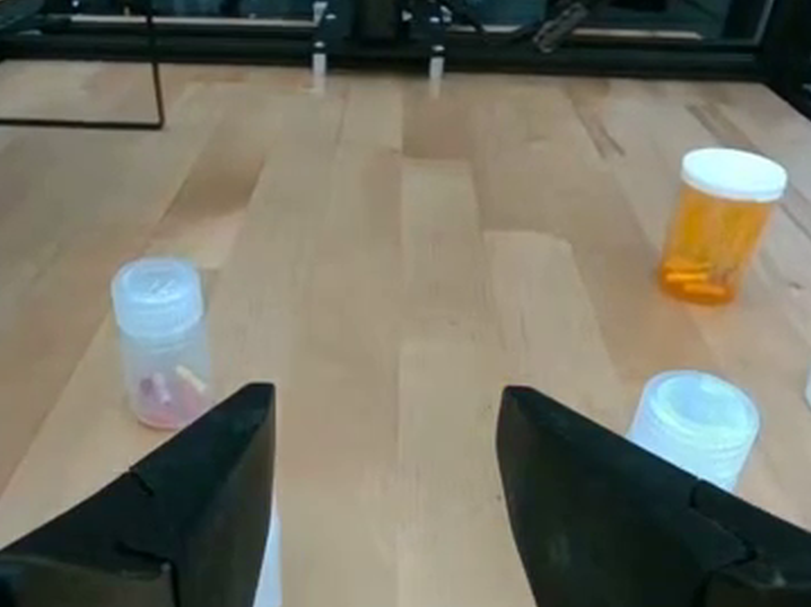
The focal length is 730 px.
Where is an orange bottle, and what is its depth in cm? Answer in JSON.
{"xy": [733, 188], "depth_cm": 33.1}
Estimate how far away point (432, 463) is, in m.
0.278
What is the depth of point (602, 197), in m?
0.469
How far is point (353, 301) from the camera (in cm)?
36.9
